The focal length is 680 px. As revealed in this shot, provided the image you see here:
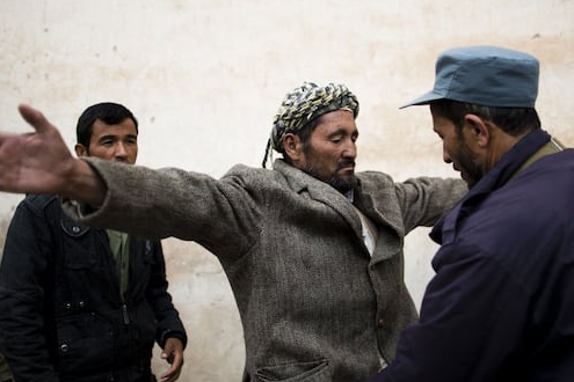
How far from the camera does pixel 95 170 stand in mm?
1683

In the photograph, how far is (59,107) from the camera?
4297 millimetres

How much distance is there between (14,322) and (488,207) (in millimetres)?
1948

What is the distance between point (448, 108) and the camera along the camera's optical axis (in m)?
1.86

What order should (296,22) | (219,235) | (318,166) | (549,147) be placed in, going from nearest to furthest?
1. (549,147)
2. (219,235)
3. (318,166)
4. (296,22)

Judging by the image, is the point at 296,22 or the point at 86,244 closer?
the point at 86,244

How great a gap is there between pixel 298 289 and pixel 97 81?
2.55m

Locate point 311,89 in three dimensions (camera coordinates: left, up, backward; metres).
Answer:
(-0.09, 0.38, -2.51)

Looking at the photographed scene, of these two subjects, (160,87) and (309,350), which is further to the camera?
(160,87)

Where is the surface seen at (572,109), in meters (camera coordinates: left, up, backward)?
(-1.45, 0.41, -3.35)

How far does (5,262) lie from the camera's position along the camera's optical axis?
9.12 ft

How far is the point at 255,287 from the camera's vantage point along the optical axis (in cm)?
220

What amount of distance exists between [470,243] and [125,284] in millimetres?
1795

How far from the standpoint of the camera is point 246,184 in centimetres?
218

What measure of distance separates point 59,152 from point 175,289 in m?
2.53

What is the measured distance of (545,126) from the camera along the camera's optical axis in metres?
3.38

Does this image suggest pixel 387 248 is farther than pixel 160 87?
No

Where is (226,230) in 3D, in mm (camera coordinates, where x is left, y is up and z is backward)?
(180, -119, -2059)

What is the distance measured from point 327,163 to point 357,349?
0.65 metres

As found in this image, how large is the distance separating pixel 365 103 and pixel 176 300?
159 cm

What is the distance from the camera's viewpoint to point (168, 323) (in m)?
3.13

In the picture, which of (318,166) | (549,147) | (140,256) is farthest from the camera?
(140,256)

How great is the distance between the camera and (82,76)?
4.25m
